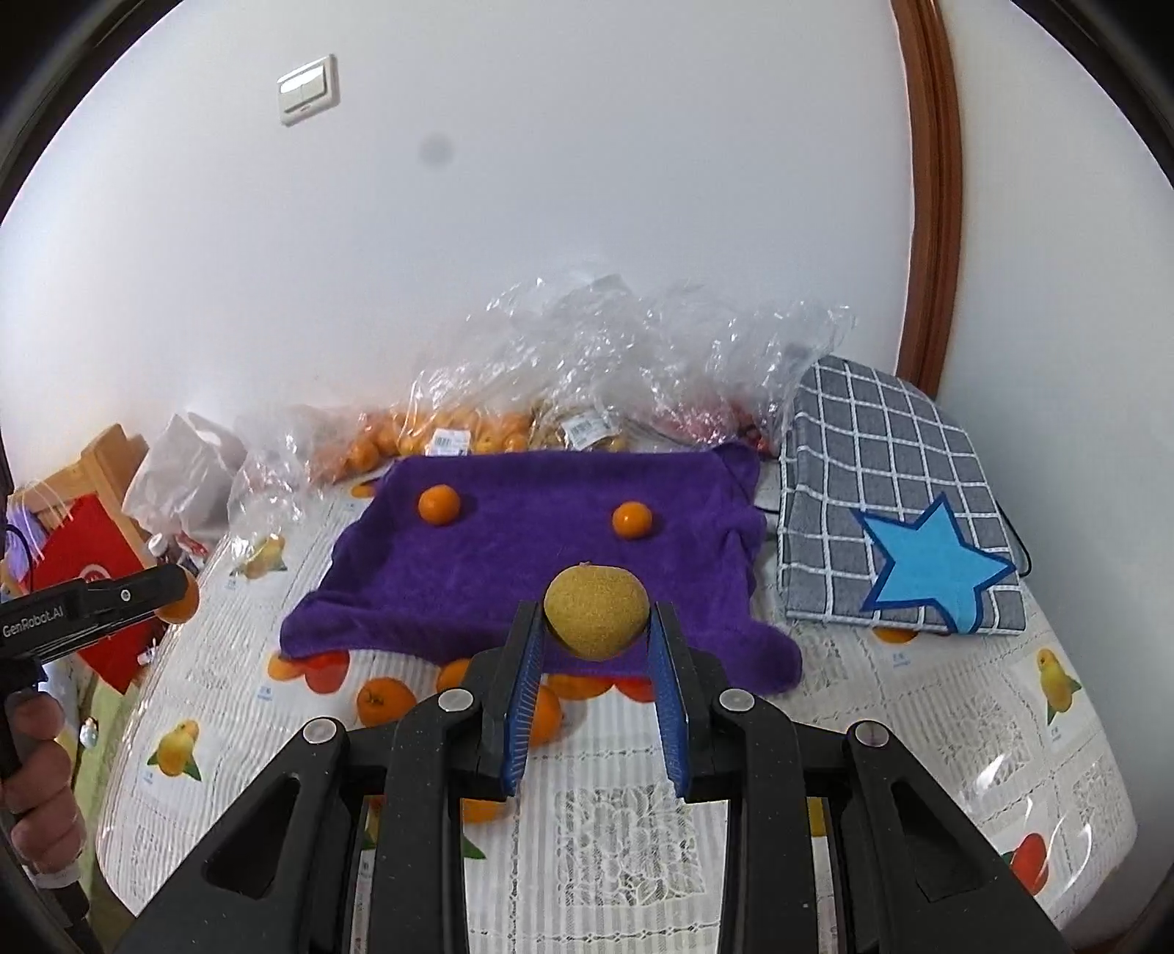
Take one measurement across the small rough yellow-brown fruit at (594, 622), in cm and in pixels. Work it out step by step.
True size: about 2.5 cm
Opposite edges: (589, 660), (603, 566)
Size in pixels = sqrt((603 - 589)^2 + (660 - 566)^2) = 95 px
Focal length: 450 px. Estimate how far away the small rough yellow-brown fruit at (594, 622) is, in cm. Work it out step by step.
Distance = focal length * true size / size in pixels = 450 * 2.5 / 95 = 11.8 cm
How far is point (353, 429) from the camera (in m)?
0.497
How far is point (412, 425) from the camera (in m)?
0.518
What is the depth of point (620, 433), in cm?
46.2
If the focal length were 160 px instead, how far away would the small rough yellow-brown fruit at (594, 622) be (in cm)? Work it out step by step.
Distance = focal length * true size / size in pixels = 160 * 2.5 / 95 = 4.2 cm
